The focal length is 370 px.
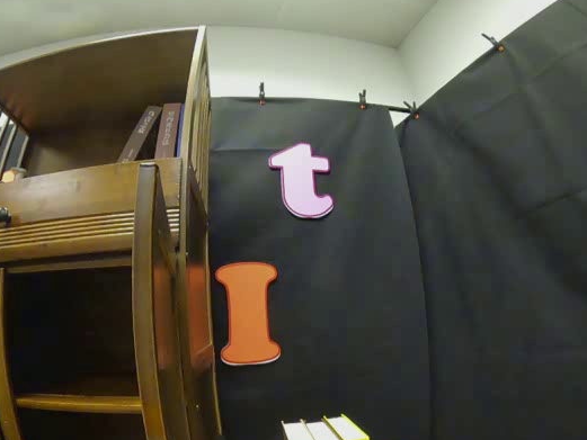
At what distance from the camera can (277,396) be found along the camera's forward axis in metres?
0.91

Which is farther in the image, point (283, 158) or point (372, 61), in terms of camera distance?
point (372, 61)

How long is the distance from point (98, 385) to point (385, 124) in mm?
1372

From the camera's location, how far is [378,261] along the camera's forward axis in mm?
1118

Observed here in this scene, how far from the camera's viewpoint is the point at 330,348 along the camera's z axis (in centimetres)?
98.6

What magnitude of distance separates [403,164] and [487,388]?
3.114ft

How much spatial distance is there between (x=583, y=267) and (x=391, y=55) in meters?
2.51

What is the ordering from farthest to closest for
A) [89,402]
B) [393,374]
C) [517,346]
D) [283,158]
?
[283,158] → [393,374] → [517,346] → [89,402]

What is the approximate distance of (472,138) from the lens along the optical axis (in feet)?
3.41

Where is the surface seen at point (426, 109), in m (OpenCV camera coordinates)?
(0.521, -0.528, 1.332)

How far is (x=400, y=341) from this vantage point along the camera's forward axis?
101.6 centimetres

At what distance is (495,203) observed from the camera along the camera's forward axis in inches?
36.00

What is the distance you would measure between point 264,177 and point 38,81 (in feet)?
2.63

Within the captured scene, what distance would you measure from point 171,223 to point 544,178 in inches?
33.04

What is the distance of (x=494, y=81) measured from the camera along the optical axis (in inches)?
36.82

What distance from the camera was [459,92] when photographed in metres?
1.12

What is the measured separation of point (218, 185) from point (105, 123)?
0.44 meters

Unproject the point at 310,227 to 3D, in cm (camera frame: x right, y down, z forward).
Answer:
(5.3, 2.7, 113.4)

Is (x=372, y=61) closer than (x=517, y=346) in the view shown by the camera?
No

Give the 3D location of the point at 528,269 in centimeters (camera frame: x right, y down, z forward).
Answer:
(59.0, 11.0, 76.0)

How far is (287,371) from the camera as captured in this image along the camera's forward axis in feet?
3.09

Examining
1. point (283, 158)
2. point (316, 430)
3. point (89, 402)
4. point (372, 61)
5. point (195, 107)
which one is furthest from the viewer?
point (372, 61)
